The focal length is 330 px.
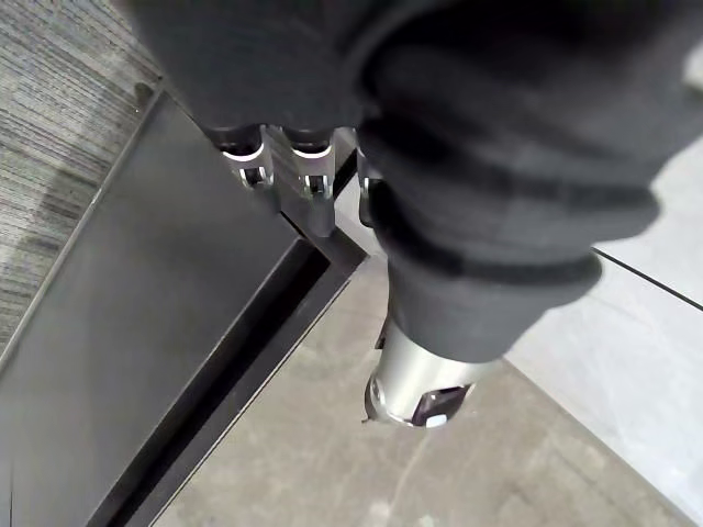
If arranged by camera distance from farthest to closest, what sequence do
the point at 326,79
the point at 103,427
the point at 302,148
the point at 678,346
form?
the point at 678,346 > the point at 103,427 > the point at 302,148 > the point at 326,79

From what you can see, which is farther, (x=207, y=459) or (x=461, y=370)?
(x=207, y=459)

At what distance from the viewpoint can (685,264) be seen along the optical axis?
40.8 cm

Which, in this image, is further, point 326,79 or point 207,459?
point 207,459

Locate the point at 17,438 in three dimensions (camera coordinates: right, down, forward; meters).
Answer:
(-0.325, 0.153, 0.311)

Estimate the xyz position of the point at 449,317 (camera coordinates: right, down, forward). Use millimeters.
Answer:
(18, 8, 67)

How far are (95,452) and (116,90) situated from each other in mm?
461

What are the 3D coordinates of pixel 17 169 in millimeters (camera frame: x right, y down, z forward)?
(-457, -141, 439)

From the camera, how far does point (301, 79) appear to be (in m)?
0.07

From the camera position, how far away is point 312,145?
0.428 feet

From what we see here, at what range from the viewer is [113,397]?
0.732ft

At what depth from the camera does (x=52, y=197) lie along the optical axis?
48.0 cm

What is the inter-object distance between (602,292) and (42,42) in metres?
0.76

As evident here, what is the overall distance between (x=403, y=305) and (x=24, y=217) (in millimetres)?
642

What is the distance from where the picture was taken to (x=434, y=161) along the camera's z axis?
5.5 cm

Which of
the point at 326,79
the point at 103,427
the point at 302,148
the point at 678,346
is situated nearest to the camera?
the point at 326,79

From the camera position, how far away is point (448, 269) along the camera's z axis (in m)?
0.06

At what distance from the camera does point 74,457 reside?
0.23m

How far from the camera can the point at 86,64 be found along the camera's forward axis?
41.9cm

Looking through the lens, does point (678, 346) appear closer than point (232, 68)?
No

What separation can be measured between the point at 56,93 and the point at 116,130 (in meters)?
0.07

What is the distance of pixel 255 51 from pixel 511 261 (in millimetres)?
61
